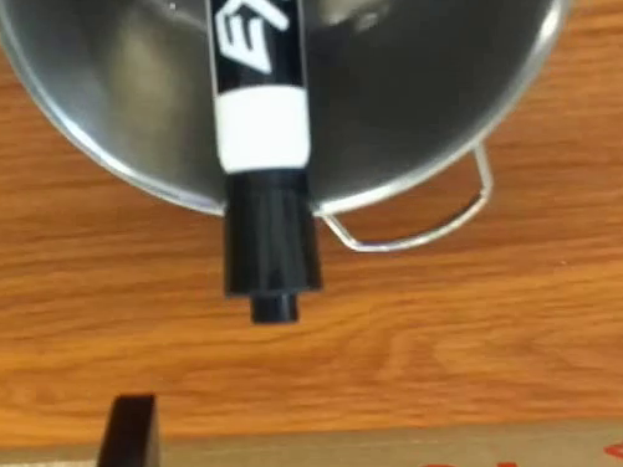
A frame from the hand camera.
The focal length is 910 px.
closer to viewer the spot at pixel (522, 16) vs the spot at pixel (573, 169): spot at pixel (522, 16)
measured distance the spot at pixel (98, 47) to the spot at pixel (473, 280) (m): 0.140
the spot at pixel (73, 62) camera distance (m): 0.192
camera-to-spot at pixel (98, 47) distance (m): 0.202
